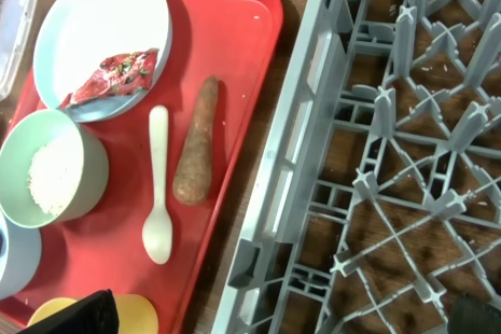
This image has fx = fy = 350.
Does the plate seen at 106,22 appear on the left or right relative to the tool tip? left
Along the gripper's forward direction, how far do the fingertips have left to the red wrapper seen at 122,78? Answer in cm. 29.3
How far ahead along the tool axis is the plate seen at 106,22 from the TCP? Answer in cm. 36.9
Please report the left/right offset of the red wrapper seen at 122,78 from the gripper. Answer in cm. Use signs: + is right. -16.6
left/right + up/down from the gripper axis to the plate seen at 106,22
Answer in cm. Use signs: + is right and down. (-20.8, -7.2)
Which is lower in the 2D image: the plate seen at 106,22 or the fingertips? the fingertips
